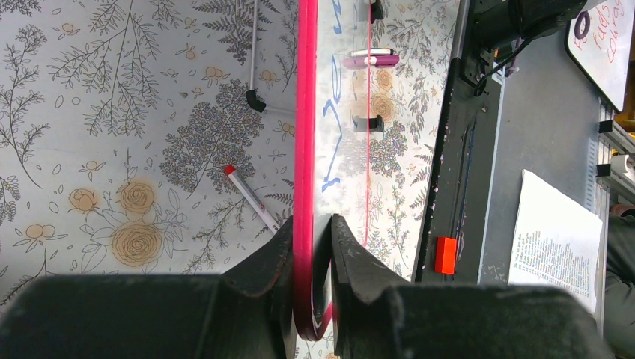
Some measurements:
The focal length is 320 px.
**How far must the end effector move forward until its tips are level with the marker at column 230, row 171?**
13.2 cm

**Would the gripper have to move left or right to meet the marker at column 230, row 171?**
left

